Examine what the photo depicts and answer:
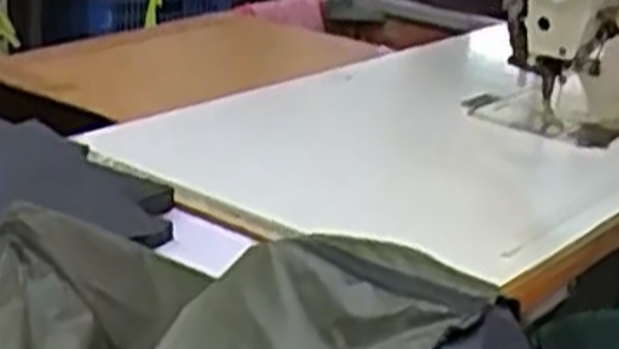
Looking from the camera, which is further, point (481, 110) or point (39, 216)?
point (481, 110)

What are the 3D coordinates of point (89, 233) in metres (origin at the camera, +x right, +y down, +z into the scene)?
(-0.160, 0.043, 0.779)

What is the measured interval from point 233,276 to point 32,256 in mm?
134

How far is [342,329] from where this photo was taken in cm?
63.0

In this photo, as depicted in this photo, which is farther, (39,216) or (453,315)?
(39,216)

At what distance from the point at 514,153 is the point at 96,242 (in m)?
0.748

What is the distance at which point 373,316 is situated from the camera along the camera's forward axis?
2.095ft

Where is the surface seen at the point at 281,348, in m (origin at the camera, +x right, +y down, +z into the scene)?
(-0.016, 0.100, 0.625)

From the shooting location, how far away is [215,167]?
4.455ft

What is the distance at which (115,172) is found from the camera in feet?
3.529

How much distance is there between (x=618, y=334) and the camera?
6.033ft

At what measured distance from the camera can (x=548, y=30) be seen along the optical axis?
1.332 meters

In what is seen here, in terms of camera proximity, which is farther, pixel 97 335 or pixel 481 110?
pixel 481 110

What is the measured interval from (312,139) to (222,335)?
2.721 ft

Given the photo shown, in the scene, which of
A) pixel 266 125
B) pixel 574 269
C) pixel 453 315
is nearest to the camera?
pixel 453 315

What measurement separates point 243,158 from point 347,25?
750mm

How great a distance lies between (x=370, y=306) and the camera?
2.114ft

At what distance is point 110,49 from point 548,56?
0.657 m

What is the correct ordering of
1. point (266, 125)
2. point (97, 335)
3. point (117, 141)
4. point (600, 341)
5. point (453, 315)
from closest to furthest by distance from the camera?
1. point (453, 315)
2. point (97, 335)
3. point (117, 141)
4. point (266, 125)
5. point (600, 341)

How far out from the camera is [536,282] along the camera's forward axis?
39.01 inches

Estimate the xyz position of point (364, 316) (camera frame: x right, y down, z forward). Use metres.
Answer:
(0.032, 0.083, 0.638)

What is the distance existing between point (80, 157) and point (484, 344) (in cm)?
58.0

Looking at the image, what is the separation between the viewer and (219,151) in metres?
1.357
